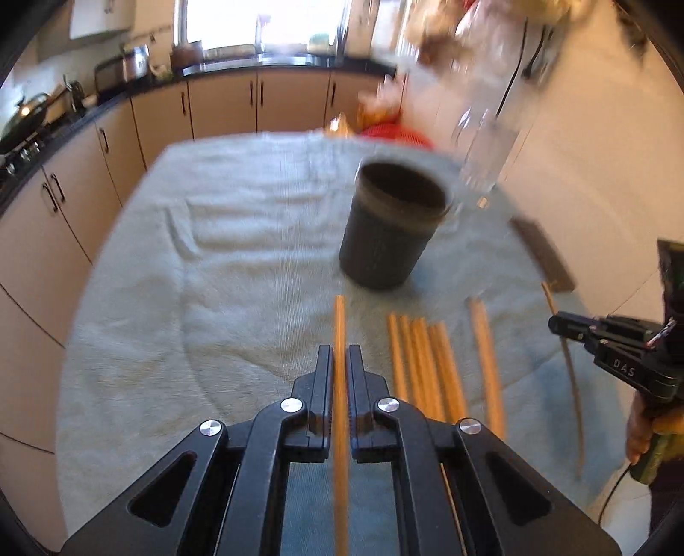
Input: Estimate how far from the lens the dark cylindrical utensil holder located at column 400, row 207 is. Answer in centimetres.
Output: 17 cm.
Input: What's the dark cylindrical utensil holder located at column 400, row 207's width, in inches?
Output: 3 in.
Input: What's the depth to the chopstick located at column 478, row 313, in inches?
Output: 10 in.
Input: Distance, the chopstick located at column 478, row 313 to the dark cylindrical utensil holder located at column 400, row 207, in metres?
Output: 0.16 m.
